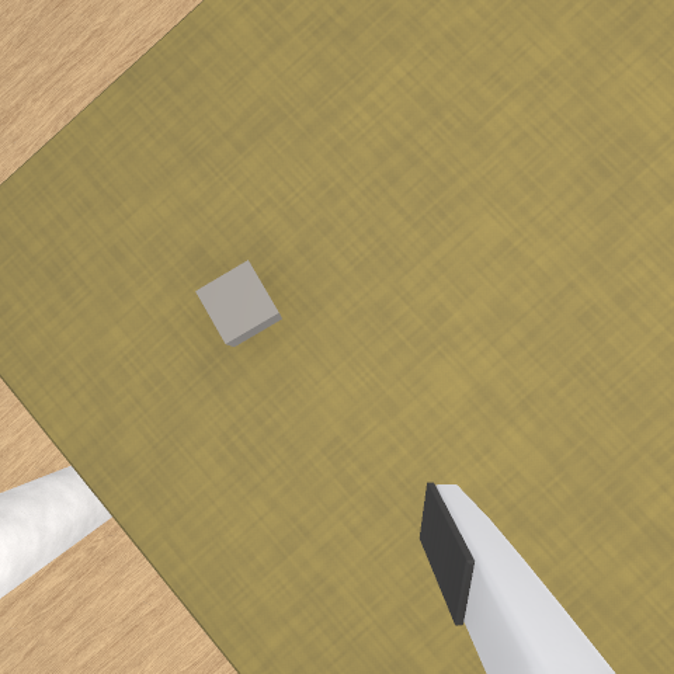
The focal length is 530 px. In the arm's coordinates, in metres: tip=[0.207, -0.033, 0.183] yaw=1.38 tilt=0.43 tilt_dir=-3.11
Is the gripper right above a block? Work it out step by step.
Block: at (239, 305)
Spot straight below the gripper: (268, 425)
Gap right in the picture ~ -0.011 m
Gap up in the picture ~ 0.057 m
Picture right, in the arm's axes = (cos(yaw), sin(yaw)) = (cos(1.38), sin(1.38)) = (0.190, 0.982)
Picture up, in the arm's axes = (-sin(yaw), cos(yaw)) = (-0.982, 0.190)
Move = gap right * picture right + gap up * picture up = -0.011 * (0.190, 0.982) + 0.057 * (-0.982, 0.190) = (-0.058, 0.000) m
Goal = tip + move = (0.207, -0.033) + (-0.058, 0.000) = (0.149, -0.033) m
Length of the move = sqrt((-0.058)**2 + 0.000**2) = 0.058 m
Lined up (within 0.02 m)? 0.058 >= 0.02, so no
